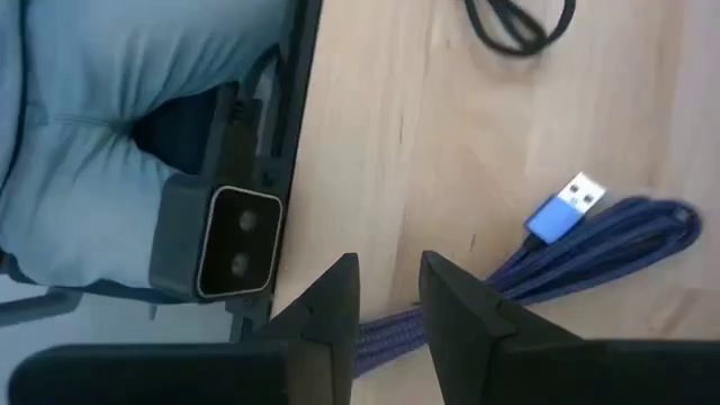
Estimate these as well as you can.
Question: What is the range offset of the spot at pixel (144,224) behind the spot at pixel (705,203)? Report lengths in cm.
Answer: 32.4 cm

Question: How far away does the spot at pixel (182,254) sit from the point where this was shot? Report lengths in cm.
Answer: 12.6 cm

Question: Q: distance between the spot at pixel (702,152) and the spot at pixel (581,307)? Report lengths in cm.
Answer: 6.8 cm

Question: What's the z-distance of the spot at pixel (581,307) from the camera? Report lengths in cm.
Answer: 13.3 cm

